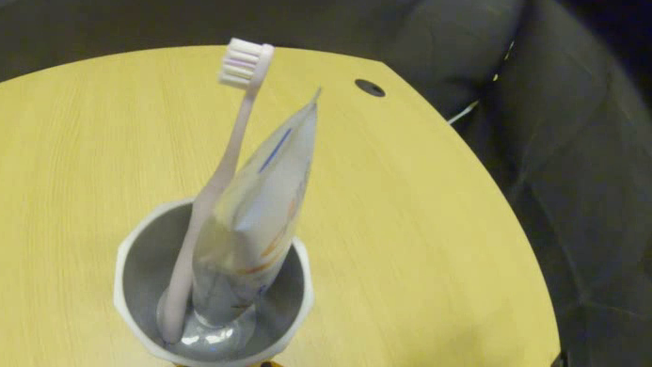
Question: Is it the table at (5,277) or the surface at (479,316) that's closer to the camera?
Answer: The table at (5,277) is the nearer one.

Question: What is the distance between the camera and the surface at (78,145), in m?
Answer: 0.238 m from the camera.

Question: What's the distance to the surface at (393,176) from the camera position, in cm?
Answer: 38.0 cm.

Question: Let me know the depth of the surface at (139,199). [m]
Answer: Approximately 0.230 m.

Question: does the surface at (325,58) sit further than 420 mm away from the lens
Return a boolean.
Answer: True

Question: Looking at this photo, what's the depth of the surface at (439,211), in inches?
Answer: It's roughly 14.8 in from the lens.

